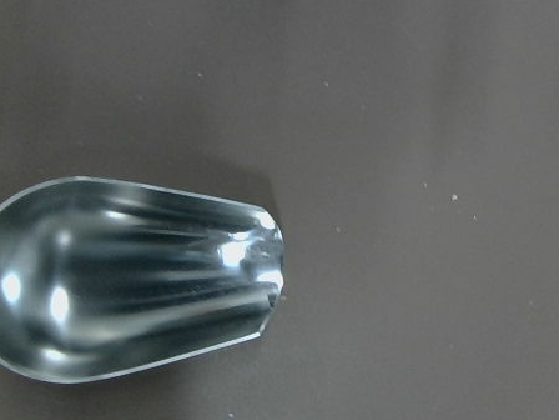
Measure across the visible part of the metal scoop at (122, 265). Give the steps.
True span ≈ 10.0 cm
Opposite edges: (122, 181), (122, 374)
Span in pixels = 374 − 181 = 193 px
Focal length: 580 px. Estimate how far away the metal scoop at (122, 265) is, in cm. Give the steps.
Depth = focal length × true span / span in pixels = 580 × 10.0 / 193 = 30.1 cm
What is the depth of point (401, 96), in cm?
33.5
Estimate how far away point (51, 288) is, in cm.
28.6
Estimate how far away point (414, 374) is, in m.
0.342
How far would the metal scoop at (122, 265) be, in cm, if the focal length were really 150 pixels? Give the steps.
Depth = focal length × true span / span in pixels = 150 × 10.0 / 193 = 7.8 cm
